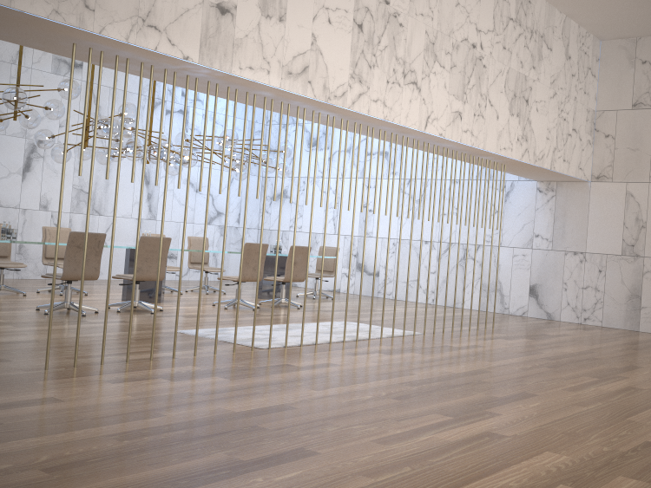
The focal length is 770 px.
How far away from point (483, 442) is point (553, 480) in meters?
0.71

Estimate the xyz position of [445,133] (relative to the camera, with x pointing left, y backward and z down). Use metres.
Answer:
(-1.49, -9.47, -1.38)

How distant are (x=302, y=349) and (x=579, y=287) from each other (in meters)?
7.29

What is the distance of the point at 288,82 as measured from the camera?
723cm

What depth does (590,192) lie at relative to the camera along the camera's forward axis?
13.3 meters

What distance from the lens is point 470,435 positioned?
4714 millimetres

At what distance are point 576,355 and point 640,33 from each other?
21.6 ft

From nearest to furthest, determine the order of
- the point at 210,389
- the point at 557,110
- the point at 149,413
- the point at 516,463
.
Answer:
the point at 516,463 < the point at 149,413 < the point at 210,389 < the point at 557,110

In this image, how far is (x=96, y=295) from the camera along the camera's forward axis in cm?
1198

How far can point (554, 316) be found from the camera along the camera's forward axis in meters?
13.7

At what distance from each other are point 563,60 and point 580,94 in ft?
2.88

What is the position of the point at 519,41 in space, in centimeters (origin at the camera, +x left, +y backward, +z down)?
(-278, -1088, -291)

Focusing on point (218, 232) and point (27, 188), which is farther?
point (218, 232)

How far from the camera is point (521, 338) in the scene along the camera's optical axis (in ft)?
33.9

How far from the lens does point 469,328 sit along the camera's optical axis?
1083 cm

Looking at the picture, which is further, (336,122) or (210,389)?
(336,122)

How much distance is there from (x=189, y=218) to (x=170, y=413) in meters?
12.3

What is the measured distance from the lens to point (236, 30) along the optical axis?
6681 mm

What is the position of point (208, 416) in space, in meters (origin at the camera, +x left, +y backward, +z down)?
(0.71, -4.73, 1.05)

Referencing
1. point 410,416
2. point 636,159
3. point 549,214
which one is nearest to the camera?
point 410,416

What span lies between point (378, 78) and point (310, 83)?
113cm

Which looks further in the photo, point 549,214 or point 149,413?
point 549,214

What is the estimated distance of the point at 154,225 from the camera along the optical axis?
1606 centimetres
